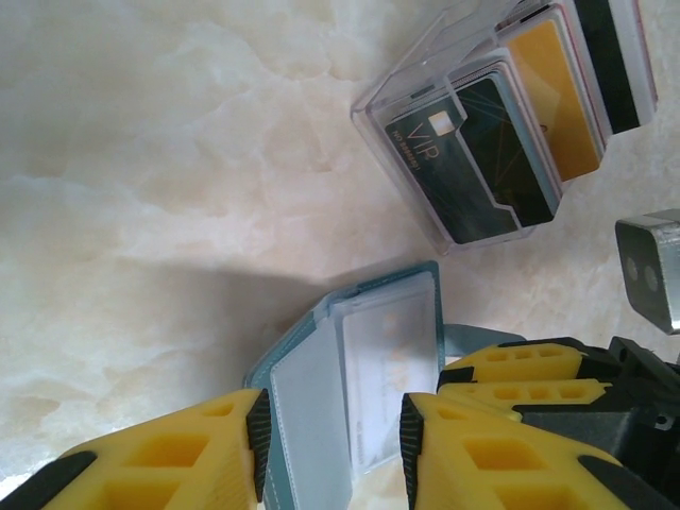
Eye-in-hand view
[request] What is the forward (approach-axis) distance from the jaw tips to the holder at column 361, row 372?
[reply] 3.6 inches
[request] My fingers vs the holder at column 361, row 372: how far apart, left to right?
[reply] right: 0.5 inches
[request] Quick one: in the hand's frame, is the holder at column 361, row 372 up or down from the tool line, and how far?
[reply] down: 2.7 inches
